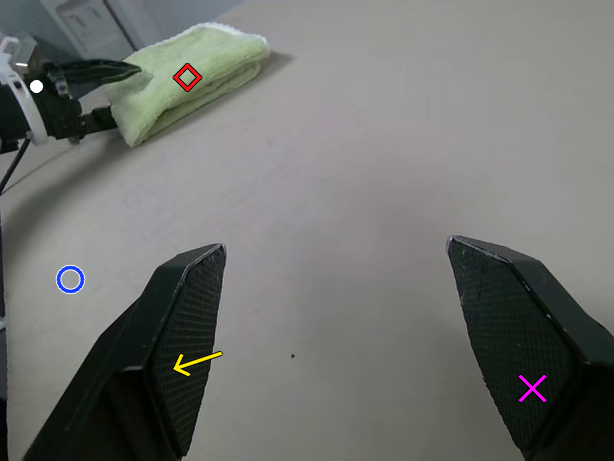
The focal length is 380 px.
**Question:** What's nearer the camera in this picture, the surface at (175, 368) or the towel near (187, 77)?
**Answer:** The surface at (175, 368).

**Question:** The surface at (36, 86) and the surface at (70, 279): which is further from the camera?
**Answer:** The surface at (36, 86).

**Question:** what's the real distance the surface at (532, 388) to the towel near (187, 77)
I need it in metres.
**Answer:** 0.375 meters.

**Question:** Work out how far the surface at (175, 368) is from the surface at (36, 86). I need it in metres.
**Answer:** 0.363 meters.

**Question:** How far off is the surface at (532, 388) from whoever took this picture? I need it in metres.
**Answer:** 0.066 meters.

